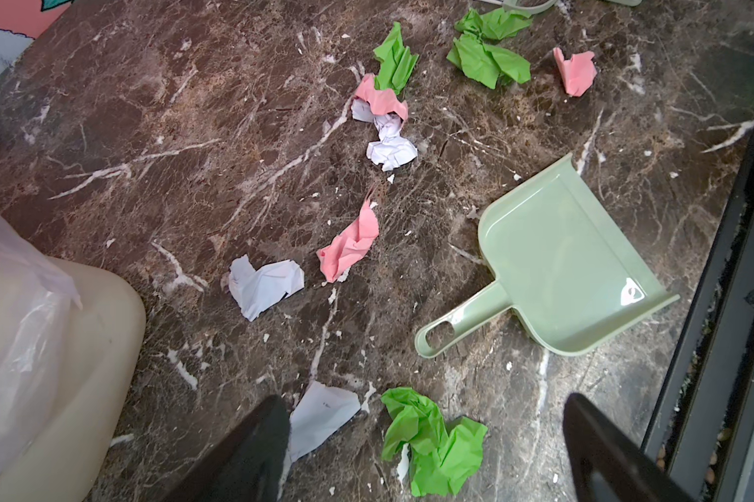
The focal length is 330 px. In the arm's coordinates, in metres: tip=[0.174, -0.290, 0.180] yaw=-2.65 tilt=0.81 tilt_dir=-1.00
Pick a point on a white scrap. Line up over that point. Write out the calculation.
White scrap: pixel (322, 418)
Spot straight below the gripper: (435, 373)
Offset right in the image ≈ -0.083 m
Offset up in the image ≈ -0.027 m
Image right, in the arm's axes = (cos(yaw), sin(yaw)) = (cos(-2.65), sin(-2.65)) = (-0.882, -0.472)
Image up, in the arm's axes = (-sin(yaw), cos(yaw)) = (0.472, -0.882)
Move = offset right * image right + offset up * image up = -0.083 * (-0.882, -0.472) + (-0.027) * (0.472, -0.882) = (0.060, 0.063) m
Target = tip + move = (0.174, -0.290) + (0.060, 0.063) = (0.234, -0.227) m
Length of the move = sqrt(0.060^2 + 0.063^2) = 0.087 m
Lined up already (within 0.02 m)? 0.087 >= 0.02, so no
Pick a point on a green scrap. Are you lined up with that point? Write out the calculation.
Green scrap: pixel (429, 441)
Spot straight below the gripper: (435, 373)
Offset right in the image ≈ -0.003 m
Offset up in the image ≈ -0.036 m
Image right, in the arm's axes = (cos(yaw), sin(yaw)) = (cos(-2.65), sin(-2.65)) = (-0.882, -0.472)
Image up, in the arm's axes = (-sin(yaw), cos(yaw)) = (0.472, -0.882)
Move = offset right * image right + offset up * image up = -0.003 * (-0.882, -0.472) + (-0.036) * (0.472, -0.882) = (-0.014, 0.033) m
Target = tip + move = (0.174, -0.290) + (-0.014, 0.033) = (0.160, -0.257) m
Length of the move = sqrt((-0.014)^2 + 0.033^2) = 0.036 m
Lined up (within 0.02 m)? 0.036 >= 0.02, so no
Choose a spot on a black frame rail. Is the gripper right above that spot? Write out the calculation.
Black frame rail: pixel (728, 253)
Spot straight below the gripper: (435, 373)
Offset right in the image ≈ 0.233 m
Offset up in the image ≈ 0.082 m
Image right, in the arm's axes = (cos(yaw), sin(yaw)) = (cos(-2.65), sin(-2.65)) = (-0.882, -0.472)
Image up, in the arm's axes = (-sin(yaw), cos(yaw)) = (0.472, -0.882)
Move = offset right * image right + offset up * image up = 0.233 * (-0.882, -0.472) + 0.082 * (0.472, -0.882) = (-0.167, -0.182) m
Target = tip + move = (0.174, -0.290) + (-0.167, -0.182) = (0.007, -0.472) m
Length of the move = sqrt((-0.167)^2 + (-0.182)^2) = 0.247 m
Lined up (within 0.02 m)? 0.247 >= 0.02, so no
